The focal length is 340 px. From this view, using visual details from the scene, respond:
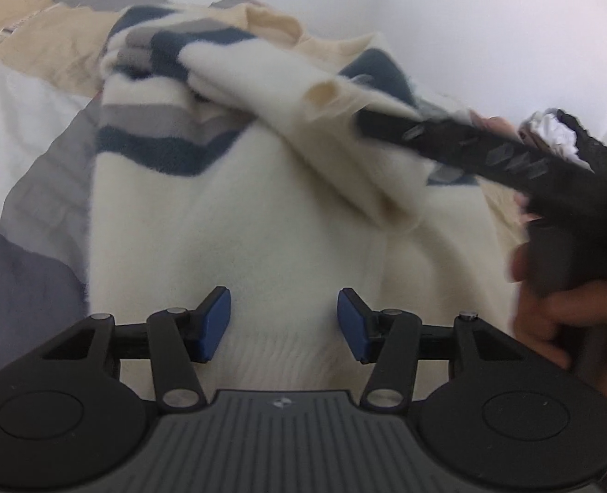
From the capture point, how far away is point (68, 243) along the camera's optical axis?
16.7 centimetres

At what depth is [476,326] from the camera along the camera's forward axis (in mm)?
92

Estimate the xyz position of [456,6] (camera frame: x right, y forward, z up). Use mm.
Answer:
(524, 869, 780)

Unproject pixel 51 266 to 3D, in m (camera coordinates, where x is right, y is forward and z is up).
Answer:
(-0.139, 0.155, -0.014)

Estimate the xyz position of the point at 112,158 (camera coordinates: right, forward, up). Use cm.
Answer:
(-12.6, 19.9, 5.6)

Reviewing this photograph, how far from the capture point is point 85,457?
4.2 cm

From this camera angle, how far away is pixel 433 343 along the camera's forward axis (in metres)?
0.096

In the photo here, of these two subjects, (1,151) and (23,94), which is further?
(23,94)

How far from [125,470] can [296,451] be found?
2.8 centimetres

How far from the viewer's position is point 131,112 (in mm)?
218

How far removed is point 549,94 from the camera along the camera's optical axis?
1025mm

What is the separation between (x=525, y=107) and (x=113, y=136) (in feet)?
4.667

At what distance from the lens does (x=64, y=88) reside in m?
0.247

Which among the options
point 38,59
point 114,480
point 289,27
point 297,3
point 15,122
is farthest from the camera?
point 297,3

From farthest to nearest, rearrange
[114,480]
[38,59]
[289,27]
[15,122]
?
[289,27] → [38,59] → [15,122] → [114,480]

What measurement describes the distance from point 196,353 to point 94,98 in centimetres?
26.3

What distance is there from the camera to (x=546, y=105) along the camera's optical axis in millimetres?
1059

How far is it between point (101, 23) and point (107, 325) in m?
0.460

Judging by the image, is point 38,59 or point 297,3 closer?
point 38,59

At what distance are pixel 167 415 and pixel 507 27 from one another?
1.363 meters

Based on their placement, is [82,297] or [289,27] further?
[289,27]

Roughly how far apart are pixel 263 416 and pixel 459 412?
3.7 centimetres

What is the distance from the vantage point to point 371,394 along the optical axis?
0.217ft
